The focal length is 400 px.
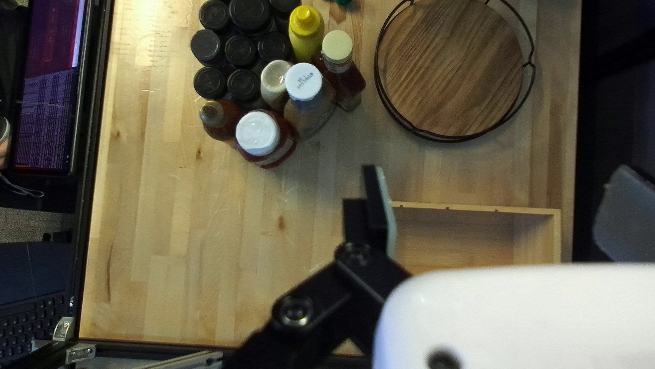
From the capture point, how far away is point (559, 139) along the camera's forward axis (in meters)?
0.635

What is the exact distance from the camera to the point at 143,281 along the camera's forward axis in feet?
2.102

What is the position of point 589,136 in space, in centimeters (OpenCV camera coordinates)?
(55.4, -10.0, 83.5)

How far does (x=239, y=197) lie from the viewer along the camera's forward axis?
2.108 ft

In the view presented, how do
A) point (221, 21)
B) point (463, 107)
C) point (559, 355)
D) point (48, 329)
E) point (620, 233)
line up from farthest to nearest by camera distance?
point (48, 329) → point (463, 107) → point (221, 21) → point (620, 233) → point (559, 355)

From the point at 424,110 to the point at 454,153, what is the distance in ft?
0.285

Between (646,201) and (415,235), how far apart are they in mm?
504

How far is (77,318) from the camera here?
639mm

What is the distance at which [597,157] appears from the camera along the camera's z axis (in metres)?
0.812

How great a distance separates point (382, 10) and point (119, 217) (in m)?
0.542

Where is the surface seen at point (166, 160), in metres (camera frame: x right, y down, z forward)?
(-0.259, -0.039, 0.646)

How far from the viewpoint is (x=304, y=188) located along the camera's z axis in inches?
25.25

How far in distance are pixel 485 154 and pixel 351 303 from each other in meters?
0.586

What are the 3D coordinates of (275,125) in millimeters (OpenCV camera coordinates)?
(-64, -73, 496)

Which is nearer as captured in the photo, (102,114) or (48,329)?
(102,114)

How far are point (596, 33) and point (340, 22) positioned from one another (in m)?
0.584

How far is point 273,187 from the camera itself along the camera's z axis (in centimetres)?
64.2

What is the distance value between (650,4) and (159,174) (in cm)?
90.3

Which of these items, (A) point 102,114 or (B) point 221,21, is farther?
(A) point 102,114

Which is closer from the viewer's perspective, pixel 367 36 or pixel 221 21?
pixel 221 21

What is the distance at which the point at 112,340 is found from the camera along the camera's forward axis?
0.635m

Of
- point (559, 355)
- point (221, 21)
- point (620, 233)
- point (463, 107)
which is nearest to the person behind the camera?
point (559, 355)

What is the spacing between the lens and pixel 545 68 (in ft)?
2.100
